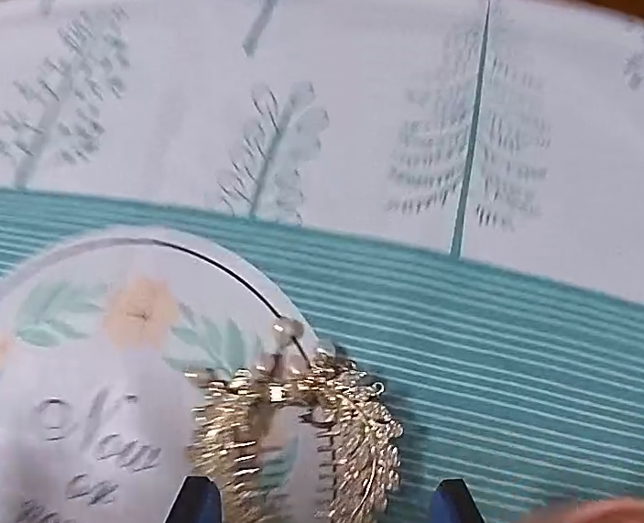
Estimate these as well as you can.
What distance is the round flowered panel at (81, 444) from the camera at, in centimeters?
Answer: 19.5 cm
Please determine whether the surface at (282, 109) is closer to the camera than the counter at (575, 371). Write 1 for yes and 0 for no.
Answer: 0
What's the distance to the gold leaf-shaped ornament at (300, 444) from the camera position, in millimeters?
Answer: 184 mm
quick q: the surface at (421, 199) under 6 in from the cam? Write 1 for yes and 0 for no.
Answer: 0
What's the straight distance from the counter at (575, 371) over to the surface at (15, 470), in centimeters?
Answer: 22.2 cm
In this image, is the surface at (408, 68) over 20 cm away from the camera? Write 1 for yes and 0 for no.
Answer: 1
